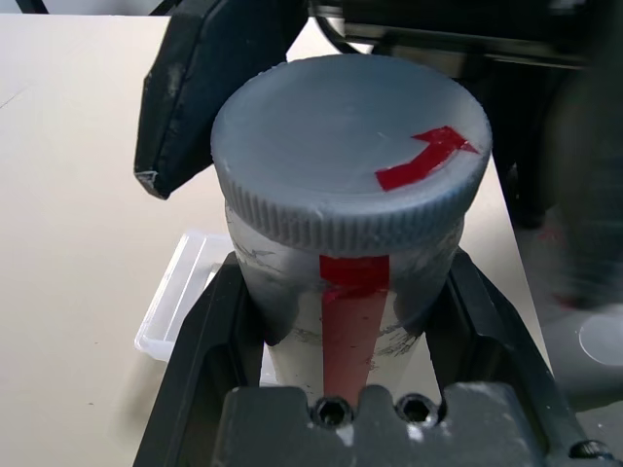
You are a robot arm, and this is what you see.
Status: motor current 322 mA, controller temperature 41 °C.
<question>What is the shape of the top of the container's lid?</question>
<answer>Round.</answer>
<question>Hey, how wide's the grey cap at (341, 145)? Use centimetres.</question>
<answer>It measures about 5.0cm.</answer>
<question>Checking: how far is the bottle at (350, 311) from my camera right now? Use centimetres.</question>
<answer>I'd estimate 8.0cm.</answer>
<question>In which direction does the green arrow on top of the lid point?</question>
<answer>The arrow is red, pointing toward the upper right.</answer>
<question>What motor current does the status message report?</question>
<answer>The reported motor current is 322 mA.</answer>
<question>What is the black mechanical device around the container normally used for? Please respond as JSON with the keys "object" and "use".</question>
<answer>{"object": "gripper", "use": "grasping and holding objects"}</answer>
